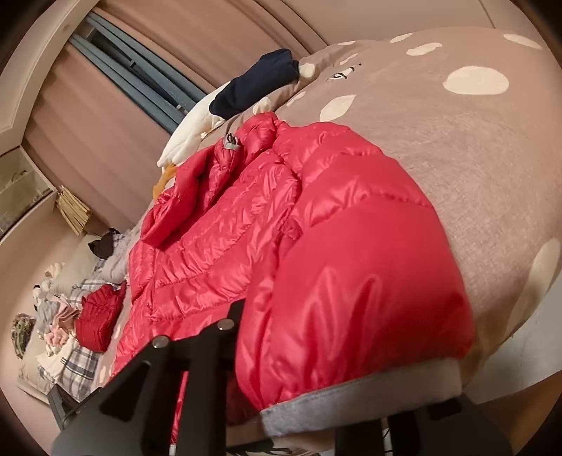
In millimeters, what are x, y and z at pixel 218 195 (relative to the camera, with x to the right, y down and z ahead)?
(-77, -42, 254)

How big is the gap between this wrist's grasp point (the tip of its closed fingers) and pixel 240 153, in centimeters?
18.6

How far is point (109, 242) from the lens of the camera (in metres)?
1.133

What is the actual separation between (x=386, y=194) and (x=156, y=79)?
154.0 centimetres

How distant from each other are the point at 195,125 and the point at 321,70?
49.6cm

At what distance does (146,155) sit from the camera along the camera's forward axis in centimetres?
122.7

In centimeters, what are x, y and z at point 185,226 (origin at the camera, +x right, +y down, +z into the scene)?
(-12.7, -0.5, 26.5)

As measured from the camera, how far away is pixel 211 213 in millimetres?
230

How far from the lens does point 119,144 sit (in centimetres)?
111.8

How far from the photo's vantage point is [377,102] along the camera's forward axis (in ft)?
0.589

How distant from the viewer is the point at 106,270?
852 millimetres

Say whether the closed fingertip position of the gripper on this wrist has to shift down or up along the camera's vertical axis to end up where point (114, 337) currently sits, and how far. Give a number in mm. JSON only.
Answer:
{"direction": "down", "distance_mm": 287}

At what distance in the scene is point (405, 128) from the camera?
0.443 feet

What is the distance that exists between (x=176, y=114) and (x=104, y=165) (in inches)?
27.23

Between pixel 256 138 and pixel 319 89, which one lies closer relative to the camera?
pixel 256 138

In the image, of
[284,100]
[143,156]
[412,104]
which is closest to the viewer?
[412,104]

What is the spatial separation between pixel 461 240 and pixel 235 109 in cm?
68.5

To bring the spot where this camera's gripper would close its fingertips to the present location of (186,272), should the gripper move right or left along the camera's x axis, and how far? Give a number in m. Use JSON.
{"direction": "left", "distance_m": 0.099}

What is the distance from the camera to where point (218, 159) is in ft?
0.828

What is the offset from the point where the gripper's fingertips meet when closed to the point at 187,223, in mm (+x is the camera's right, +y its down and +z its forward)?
(-125, -45, 136)

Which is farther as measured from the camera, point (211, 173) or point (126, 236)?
point (126, 236)

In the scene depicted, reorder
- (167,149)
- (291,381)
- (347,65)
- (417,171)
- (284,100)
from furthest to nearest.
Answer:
(167,149)
(284,100)
(347,65)
(417,171)
(291,381)

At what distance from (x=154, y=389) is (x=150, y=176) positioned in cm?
161.3

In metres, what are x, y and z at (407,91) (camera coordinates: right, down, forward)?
(0.124, -0.136, 0.153)

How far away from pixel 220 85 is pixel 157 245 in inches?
48.67

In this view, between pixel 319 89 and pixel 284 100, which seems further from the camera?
pixel 284 100

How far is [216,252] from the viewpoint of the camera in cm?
19.2
